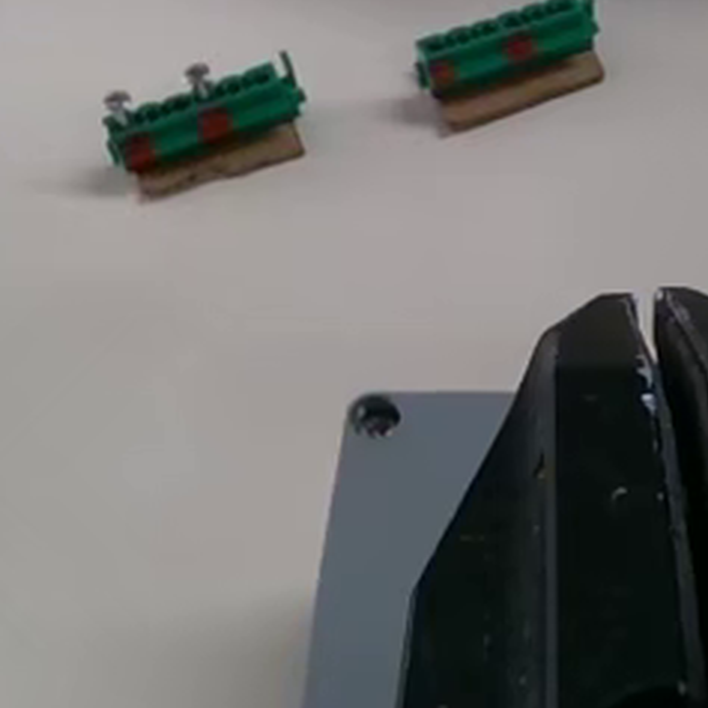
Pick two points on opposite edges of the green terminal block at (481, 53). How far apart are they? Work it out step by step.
Actual size ≈ 5.0 cm
Opposite edges: (415, 76), (594, 16)
Size in the image = √((594 − 415)² + (76 − 16)²) = 189 px
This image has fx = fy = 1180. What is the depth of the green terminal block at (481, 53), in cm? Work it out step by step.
Distance from the camera = focal length × actual size / size in the image = 1180 × 5.0 / 189 = 31.2 cm
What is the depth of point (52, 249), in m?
0.286
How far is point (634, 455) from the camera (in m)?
0.070
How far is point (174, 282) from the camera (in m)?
0.277
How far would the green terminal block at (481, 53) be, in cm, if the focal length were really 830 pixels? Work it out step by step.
Distance from the camera = focal length × actual size / size in the image = 830 × 5.0 / 189 = 22.0 cm
